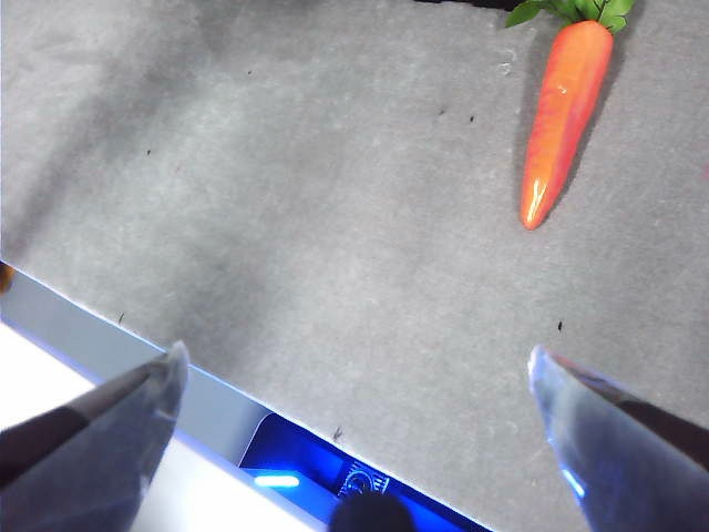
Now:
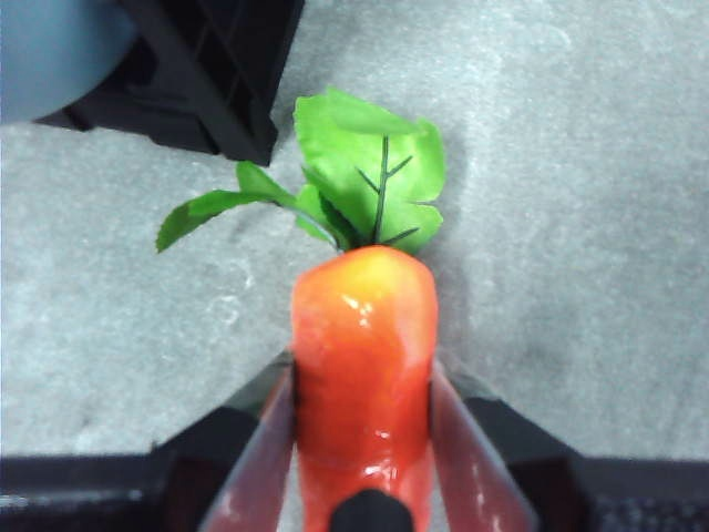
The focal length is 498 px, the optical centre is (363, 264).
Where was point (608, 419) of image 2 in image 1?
[673, 100]
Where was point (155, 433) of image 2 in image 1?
[472, 114]
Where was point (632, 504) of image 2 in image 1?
on the gripper
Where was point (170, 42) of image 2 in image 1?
out of view
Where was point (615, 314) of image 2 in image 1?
[682, 62]
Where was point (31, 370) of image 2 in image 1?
[418, 95]
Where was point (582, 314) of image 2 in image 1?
[667, 62]
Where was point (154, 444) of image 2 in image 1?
[472, 117]
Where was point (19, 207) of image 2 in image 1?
[409, 35]
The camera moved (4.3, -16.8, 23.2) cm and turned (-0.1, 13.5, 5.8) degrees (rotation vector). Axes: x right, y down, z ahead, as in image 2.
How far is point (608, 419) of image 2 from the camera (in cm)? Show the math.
Same point in image 1: (673, 100)
Lens distortion: small
Without the rotation = (673, 100) rotated by (0.1, -13.5, -5.8) degrees = (513, 94)
Shift in y = 94 − 419 = -325 px
Pixels from centre = 94 − 264 = -170 px
Depth = (focal length × move down − pixels from centre × move ahead) / shift = (498 × (-16.8) − (-170) × 23.2) / (-325) = (-8366.4 − (-3944)) / (-325) = -4422.4 / (-325) = 13.6 cm
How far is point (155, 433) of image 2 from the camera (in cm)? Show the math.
Same point in image 1: (472, 114)
Lens distortion: small
Without the rotation = (472, 114) rotated by (0.1, -13.5, -5.8) degrees = (338, 112)
Shift in y = 112 − 433 = -321 px
Pixels from centre = 112 − 264 = -152 px
Depth = (focal length × move down − pixels from centre × move ahead) / shift = (498 × (-16.8) − (-152) × 23.2) / (-321) = (-8366.4 − (-3526.4)) / (-321) = -4840 / (-321) = 15.1 cm
